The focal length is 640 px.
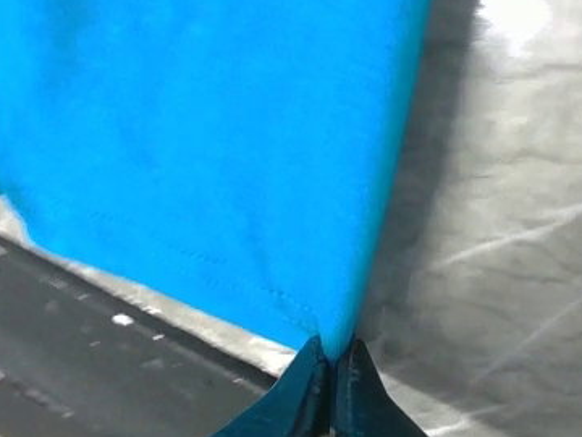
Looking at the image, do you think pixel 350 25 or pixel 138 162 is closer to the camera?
pixel 350 25

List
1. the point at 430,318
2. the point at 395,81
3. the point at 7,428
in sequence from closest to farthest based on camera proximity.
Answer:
the point at 395,81, the point at 430,318, the point at 7,428

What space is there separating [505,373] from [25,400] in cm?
19.8

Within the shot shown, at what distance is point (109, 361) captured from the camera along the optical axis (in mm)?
211

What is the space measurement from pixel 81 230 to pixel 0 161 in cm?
2.7

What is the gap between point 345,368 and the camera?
118 mm

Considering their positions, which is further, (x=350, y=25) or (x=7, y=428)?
(x=7, y=428)

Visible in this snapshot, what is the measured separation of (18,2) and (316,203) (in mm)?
77

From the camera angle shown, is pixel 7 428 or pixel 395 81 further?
pixel 7 428

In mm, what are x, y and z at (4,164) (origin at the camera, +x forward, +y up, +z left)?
(178, 14, 75)

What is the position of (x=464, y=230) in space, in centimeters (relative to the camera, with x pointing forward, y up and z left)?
(11.9, -0.2, -3.3)

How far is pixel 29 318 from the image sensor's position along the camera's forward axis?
22.4cm

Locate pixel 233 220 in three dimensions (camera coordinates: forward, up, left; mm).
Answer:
(146, -1, 13)

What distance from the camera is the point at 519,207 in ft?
0.36

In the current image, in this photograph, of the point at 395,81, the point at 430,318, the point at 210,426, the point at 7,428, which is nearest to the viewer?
the point at 395,81

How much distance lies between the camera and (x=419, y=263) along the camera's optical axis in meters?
0.13

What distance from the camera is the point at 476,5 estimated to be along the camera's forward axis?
100mm

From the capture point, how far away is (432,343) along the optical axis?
0.14 m

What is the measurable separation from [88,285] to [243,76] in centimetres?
10.3

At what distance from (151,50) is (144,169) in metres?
0.03

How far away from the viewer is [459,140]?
11.1 cm

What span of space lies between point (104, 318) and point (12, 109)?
2.71 inches

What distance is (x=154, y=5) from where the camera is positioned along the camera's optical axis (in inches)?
5.13
